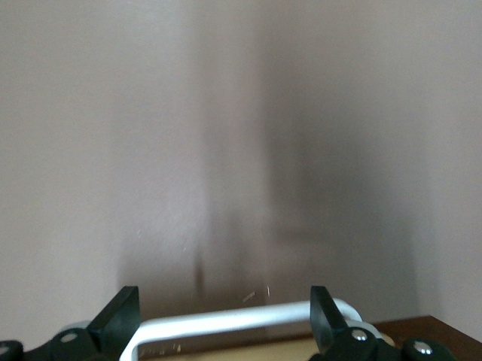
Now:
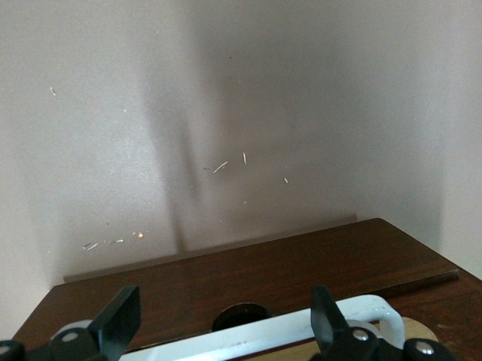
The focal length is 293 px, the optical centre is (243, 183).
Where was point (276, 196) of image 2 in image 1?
[293, 328]
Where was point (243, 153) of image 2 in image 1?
[268, 290]
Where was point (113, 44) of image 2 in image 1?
[183, 207]
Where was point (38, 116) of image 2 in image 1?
[124, 251]
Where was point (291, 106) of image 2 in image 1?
[307, 255]
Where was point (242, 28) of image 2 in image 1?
[273, 200]
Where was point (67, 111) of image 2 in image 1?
[144, 249]
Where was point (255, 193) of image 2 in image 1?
[276, 324]
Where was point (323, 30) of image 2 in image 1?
[332, 202]
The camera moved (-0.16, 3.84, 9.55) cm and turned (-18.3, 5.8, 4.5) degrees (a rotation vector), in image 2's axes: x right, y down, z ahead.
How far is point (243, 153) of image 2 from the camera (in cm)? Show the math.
Match in image 1: (268, 290)
Lens distortion: small
With the camera's turn undone = (268, 290) rotated by (18.3, -5.8, -4.5) degrees = (242, 191)
Disparity in y = 191 − 153 = 38 px
Pixels from centre = 191 − 183 = 8 px
Depth = (focal length × move down − pixels from centre × move ahead) / disparity = (293 × 3.84 − 8 × 9.55) / 38 = (1125.12 − 76.4) / 38 = 1048.72 / 38 = 27.6 cm
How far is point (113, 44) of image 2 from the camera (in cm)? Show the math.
Match in image 1: (183, 207)
Lens distortion: small
With the camera's turn undone = (183, 207) rotated by (18.3, -5.8, -4.5) degrees = (148, 118)
Disparity in y = 118 − 44 = 74 px
Pixels from centre = 118 − 183 = -65 px
Depth = (focal length × move down − pixels from centre × move ahead) / disparity = (293 × 3.84 − (-65) × 9.55) / 74 = (1125.12 − (-620.75)) / 74 = 1745.87 / 74 = 23.6 cm
